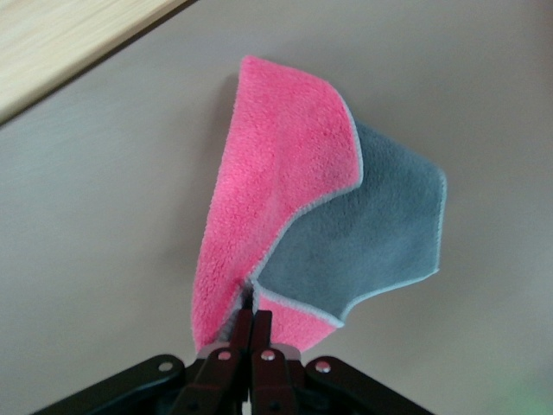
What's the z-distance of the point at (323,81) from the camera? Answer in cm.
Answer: It's about 20.9 cm away.
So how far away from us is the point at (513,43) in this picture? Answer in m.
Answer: Depth: 0.242 m.
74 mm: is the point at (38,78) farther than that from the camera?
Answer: yes
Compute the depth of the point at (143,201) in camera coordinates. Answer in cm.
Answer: 22.0 cm or so.
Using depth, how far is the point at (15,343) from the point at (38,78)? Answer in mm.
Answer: Around 180 mm, point to point.
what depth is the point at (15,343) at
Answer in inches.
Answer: Looks like 9.0 in.
